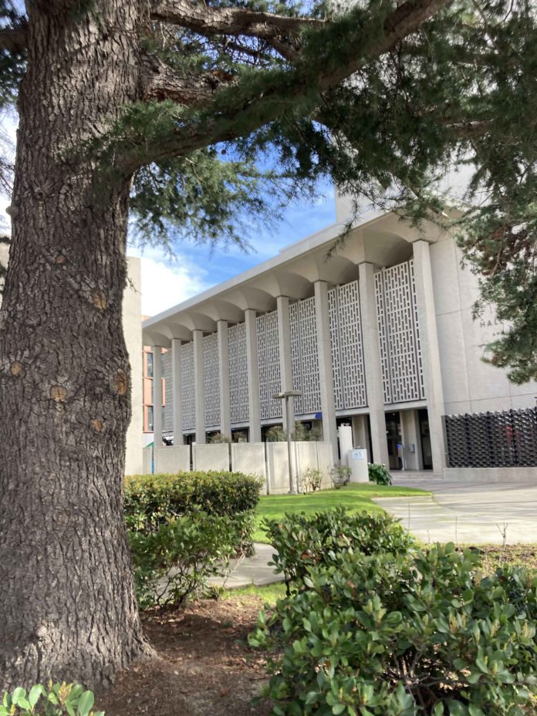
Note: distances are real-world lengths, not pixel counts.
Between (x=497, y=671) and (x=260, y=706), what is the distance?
1.31m

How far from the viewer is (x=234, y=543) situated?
4.40m

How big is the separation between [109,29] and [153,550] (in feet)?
11.1

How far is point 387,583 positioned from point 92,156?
2.65 meters

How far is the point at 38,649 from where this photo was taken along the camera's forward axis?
8.39ft

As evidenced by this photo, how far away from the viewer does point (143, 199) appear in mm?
5164

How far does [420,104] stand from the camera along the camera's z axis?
3.86 m

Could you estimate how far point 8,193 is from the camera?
16.4 ft

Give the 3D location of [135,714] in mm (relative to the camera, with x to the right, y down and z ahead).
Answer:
(-596, 1593, 2488)

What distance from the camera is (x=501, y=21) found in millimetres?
3305

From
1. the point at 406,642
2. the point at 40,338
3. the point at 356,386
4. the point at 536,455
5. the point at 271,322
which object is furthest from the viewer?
the point at 271,322

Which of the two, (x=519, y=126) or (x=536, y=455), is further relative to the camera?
(x=536, y=455)

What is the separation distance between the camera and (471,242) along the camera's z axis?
958 cm

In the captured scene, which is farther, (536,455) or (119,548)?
(536,455)

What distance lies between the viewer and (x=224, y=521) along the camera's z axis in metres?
4.13

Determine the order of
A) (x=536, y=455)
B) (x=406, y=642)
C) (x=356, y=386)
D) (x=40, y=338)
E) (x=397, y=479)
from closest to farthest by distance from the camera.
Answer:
(x=406, y=642) < (x=40, y=338) < (x=536, y=455) < (x=397, y=479) < (x=356, y=386)

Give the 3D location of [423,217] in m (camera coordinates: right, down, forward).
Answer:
(1.39, -1.26, 4.98)

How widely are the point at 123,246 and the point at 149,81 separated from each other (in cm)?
113

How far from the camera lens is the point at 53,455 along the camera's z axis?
275cm

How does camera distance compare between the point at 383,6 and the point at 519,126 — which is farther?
the point at 519,126

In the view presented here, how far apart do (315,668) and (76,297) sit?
82.5 inches

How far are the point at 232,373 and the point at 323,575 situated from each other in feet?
121

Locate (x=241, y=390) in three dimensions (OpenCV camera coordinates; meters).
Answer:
(-1.84, 2.21, 38.34)
